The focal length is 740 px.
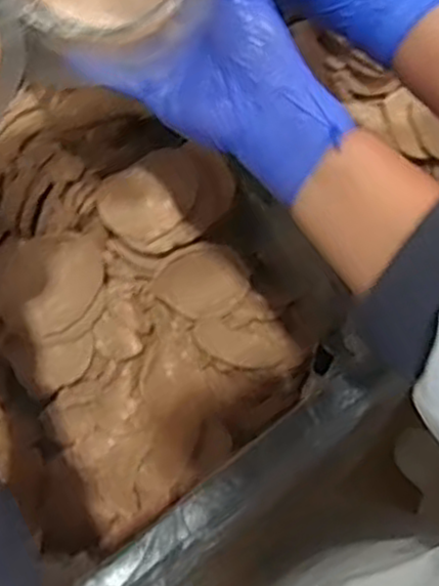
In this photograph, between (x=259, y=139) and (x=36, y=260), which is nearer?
(x=259, y=139)

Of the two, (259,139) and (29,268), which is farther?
(29,268)

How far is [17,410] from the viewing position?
69.9cm

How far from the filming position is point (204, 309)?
655 millimetres

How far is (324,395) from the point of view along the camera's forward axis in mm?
464

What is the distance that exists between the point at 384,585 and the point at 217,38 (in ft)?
0.829

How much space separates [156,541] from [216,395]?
0.726 ft

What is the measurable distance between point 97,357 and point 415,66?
363mm

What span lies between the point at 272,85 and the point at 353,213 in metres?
0.073

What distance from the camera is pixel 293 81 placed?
13.97 inches

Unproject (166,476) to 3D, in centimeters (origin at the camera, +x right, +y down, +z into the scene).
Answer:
(-4.4, 14.5, 62.9)

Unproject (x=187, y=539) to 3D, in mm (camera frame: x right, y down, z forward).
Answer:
(-19, 133, 435)

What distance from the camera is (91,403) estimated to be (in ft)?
2.151

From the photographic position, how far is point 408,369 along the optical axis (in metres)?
0.361

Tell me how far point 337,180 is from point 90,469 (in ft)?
1.309

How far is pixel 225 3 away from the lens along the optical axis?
0.354m

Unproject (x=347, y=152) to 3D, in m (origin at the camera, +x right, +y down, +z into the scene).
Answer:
(0.060, -0.067, 0.349)

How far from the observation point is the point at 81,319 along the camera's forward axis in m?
0.614

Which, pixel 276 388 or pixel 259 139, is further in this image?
pixel 276 388

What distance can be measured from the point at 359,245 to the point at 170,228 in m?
0.261

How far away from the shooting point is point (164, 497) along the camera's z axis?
2.048 ft
